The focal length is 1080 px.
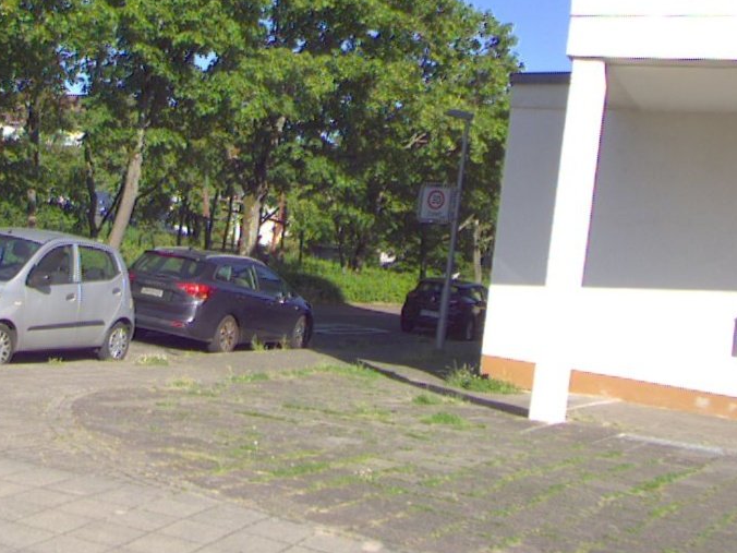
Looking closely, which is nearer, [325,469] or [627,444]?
[325,469]

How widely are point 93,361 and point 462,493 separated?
7.80m

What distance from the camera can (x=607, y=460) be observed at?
30.1ft

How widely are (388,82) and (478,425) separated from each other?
21.0 metres

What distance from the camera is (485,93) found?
124ft

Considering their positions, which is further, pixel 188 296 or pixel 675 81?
pixel 188 296

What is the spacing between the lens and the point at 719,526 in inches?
276

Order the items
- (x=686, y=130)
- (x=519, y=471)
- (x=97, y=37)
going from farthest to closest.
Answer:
(x=97, y=37)
(x=686, y=130)
(x=519, y=471)

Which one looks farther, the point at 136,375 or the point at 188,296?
the point at 188,296

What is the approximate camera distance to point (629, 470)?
8619 mm

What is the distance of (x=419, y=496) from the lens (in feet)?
21.7

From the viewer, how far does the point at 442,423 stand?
10.2 m

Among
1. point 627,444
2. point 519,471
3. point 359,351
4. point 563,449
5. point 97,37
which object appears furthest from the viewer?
point 97,37

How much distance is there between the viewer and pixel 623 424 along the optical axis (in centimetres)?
1166

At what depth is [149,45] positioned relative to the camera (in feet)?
85.1

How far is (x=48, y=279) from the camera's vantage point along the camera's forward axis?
1179 centimetres

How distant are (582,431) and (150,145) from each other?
59.6 feet

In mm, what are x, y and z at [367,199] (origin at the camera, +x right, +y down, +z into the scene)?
(-160, -2926, 42901)

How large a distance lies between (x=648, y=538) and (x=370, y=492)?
1.54 metres

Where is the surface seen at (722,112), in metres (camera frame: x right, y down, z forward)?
(3.95, -1.80, 13.32)

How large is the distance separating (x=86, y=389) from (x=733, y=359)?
7484 millimetres

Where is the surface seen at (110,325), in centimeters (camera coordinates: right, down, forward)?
(-327, 60, 1328)

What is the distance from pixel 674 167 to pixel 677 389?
8.30 feet
